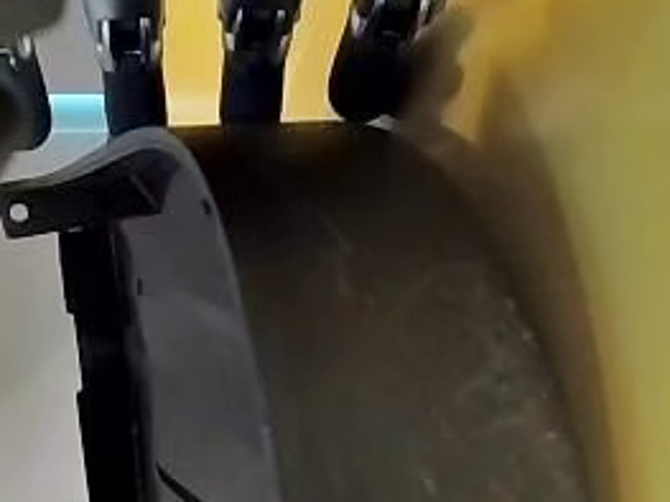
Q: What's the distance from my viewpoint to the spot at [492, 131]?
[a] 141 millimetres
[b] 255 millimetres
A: a
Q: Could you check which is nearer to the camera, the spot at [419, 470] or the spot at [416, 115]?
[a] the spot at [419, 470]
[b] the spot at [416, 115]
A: a
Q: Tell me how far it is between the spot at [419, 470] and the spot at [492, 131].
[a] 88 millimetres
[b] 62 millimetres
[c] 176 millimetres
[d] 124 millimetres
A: b
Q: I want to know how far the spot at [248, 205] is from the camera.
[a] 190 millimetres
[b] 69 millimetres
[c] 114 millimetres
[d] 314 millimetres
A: c
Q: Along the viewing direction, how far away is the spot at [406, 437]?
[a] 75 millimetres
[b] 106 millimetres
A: b
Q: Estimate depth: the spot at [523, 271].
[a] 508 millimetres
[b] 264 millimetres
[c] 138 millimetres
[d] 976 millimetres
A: c
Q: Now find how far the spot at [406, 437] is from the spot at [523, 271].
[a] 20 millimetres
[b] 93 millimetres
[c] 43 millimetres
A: c
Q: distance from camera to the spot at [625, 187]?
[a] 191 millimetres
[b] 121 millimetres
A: b
